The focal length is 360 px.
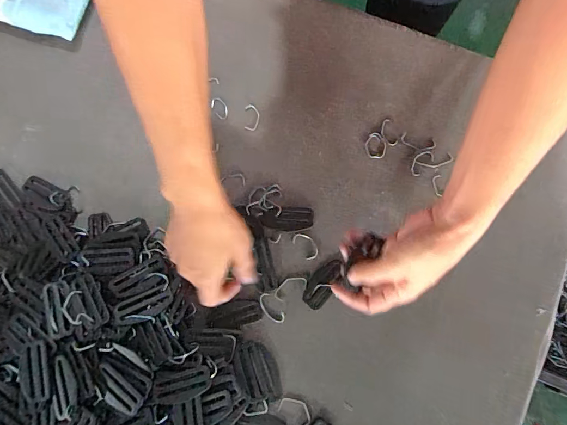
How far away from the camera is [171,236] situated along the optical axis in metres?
0.35

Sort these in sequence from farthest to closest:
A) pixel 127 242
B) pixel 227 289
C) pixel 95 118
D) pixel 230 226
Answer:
pixel 95 118 > pixel 127 242 > pixel 227 289 > pixel 230 226

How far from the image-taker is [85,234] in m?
0.44

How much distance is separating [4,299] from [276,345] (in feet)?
0.97

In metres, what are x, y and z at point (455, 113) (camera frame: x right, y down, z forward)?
(0.209, -0.120, 0.418)

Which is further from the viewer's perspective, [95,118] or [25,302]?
[95,118]

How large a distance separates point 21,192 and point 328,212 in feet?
1.17

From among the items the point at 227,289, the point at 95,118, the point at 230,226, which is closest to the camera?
the point at 230,226

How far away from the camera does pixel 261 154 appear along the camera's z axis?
43.9 cm

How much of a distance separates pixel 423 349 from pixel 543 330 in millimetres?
133

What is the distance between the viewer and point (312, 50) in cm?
45.8

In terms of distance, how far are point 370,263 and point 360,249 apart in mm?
29

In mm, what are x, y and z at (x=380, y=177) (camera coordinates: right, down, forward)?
(116, -41, 417)

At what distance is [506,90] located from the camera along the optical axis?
0.24 meters

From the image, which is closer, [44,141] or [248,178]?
[248,178]

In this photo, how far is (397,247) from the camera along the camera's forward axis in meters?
0.29

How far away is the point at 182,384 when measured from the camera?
386 mm

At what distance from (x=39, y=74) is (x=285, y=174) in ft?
1.11

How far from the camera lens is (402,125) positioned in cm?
42.2

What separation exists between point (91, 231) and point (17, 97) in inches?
8.19

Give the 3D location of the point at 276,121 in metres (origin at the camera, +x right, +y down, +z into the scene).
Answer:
(-0.006, -0.112, 0.447)

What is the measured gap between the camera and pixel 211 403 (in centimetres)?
38.5

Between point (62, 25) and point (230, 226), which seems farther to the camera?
point (62, 25)
